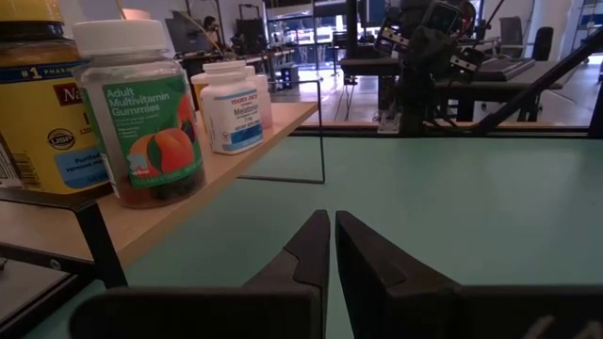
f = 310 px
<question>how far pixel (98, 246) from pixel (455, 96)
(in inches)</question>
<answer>43.2 in</answer>
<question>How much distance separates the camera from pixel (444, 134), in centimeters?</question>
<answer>70.7 cm</answer>
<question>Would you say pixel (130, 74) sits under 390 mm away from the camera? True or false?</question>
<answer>True</answer>
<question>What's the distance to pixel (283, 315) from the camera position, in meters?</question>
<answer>0.035 m</answer>
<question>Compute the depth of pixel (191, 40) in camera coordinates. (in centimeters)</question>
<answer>415.5 cm</answer>
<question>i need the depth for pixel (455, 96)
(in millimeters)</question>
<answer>1015 mm</answer>
